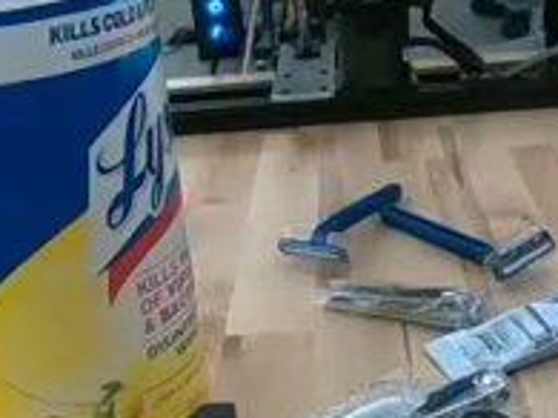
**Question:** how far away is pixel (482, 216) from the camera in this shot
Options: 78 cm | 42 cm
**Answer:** 42 cm

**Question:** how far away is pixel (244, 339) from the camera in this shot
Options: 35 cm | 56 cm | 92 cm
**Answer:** 35 cm

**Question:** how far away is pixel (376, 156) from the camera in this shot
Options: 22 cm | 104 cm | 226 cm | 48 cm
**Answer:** 48 cm

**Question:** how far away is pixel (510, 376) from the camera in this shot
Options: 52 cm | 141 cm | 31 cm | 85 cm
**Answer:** 31 cm

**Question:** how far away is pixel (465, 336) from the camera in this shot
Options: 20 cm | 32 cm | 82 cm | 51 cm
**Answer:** 32 cm

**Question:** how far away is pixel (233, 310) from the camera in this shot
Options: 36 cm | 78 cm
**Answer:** 36 cm

